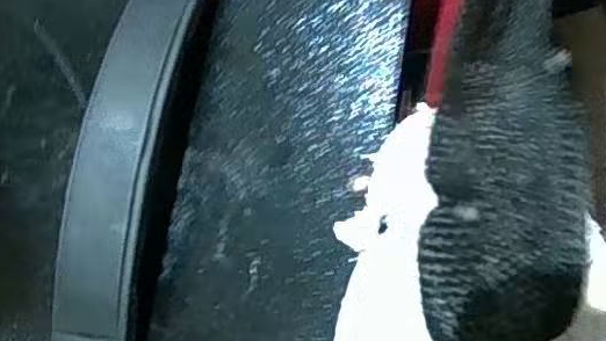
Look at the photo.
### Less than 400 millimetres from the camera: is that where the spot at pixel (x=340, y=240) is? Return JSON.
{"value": true}

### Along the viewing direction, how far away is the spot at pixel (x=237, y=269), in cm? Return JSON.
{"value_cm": 22.9}

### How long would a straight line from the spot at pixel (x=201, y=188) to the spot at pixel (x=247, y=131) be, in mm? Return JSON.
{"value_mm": 23}

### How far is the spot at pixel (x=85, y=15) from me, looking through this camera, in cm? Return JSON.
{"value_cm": 28.2}

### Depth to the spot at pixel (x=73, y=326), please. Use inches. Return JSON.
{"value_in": 9.1}

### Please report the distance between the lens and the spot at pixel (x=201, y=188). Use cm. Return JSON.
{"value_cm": 24.0}

